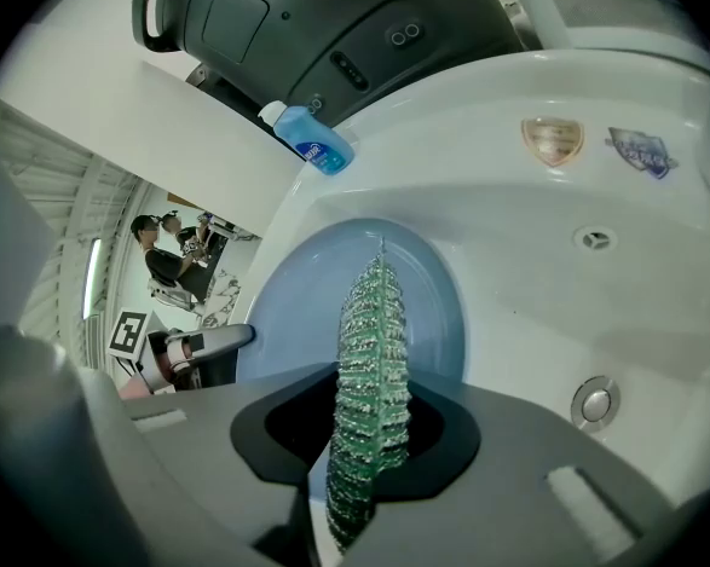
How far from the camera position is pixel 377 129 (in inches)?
6.40

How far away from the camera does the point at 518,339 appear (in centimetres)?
8.0

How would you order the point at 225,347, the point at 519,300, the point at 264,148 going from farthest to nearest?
the point at 264,148
the point at 225,347
the point at 519,300

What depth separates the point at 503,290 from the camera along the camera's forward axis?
3.38 inches

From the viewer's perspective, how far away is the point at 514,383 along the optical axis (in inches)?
3.00

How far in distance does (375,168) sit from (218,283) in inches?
29.62

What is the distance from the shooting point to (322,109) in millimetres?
294

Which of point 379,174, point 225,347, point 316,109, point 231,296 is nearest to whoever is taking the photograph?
point 379,174

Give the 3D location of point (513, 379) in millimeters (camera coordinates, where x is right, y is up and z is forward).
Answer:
(90, -56, 77)

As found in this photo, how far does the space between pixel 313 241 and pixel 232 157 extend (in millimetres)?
363

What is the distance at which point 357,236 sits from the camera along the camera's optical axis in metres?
0.168

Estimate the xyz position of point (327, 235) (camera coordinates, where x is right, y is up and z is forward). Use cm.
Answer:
(-3.0, 5.2, 19.2)

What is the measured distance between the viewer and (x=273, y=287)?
0.228 metres

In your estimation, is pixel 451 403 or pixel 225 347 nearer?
pixel 451 403

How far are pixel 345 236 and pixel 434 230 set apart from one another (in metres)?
0.091

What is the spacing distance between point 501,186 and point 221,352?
0.289 m

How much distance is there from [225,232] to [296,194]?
73.5 centimetres

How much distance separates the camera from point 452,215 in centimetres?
10.2

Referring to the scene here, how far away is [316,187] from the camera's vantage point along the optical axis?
23.5 centimetres

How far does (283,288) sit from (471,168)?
8.75 inches

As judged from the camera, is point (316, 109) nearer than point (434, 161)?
No

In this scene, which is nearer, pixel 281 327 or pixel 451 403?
pixel 451 403

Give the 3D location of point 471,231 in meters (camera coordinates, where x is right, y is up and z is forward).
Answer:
(0.070, 0.031, 0.095)
